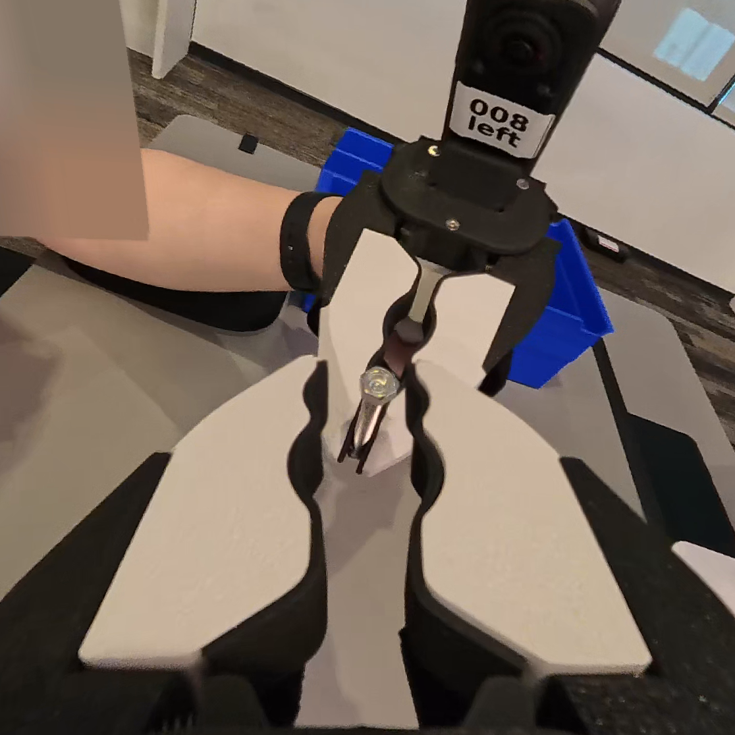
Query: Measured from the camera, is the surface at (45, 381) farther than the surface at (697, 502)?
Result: No
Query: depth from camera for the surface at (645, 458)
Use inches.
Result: About 22 inches
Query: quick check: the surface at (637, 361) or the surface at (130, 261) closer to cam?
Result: The surface at (130, 261)
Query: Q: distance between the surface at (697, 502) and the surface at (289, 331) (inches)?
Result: About 18 inches
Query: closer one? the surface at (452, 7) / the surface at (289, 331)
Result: The surface at (289, 331)
